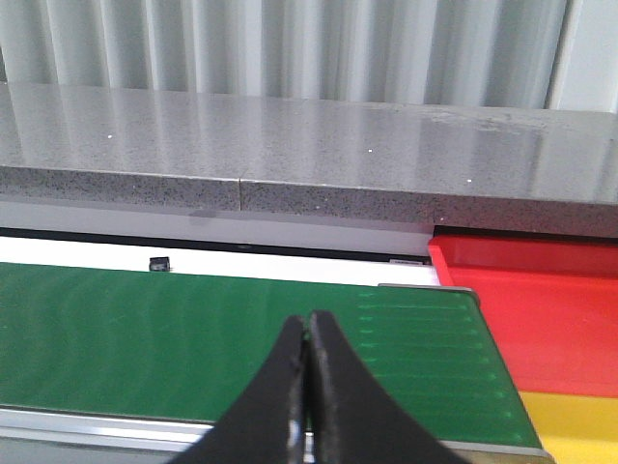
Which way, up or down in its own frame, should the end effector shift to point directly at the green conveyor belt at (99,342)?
Down.
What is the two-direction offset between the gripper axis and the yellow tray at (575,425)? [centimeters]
18.4 cm right and 18.0 cm down.
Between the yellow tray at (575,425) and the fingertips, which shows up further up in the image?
The fingertips.
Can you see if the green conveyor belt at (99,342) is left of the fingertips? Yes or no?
Yes.
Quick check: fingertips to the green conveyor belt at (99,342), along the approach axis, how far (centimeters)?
Approximately 16.5 cm.
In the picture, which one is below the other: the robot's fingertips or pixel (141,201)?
The robot's fingertips.
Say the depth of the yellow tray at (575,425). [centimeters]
Approximately 33.4 cm.
